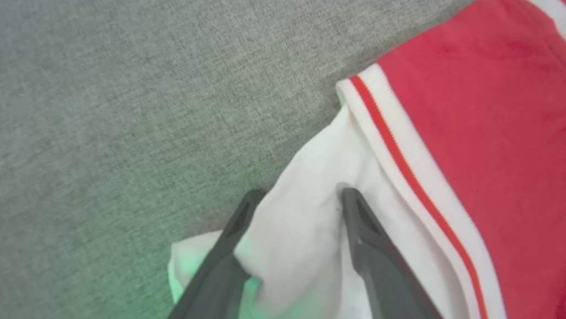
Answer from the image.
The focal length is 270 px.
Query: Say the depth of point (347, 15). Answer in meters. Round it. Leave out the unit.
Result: 0.11
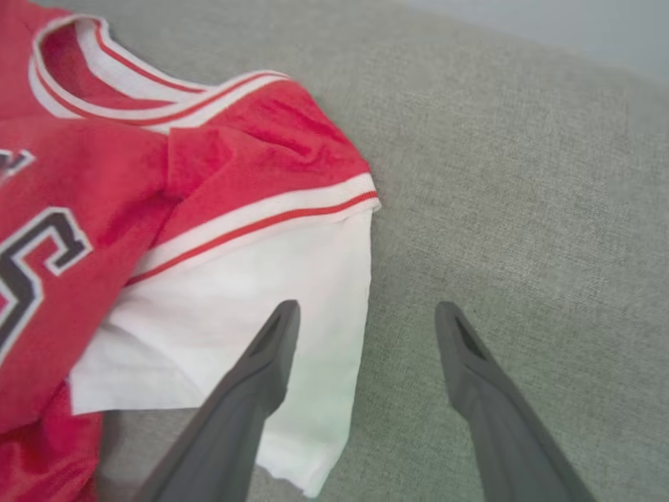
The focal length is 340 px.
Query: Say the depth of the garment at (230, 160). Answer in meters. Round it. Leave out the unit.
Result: 0.17
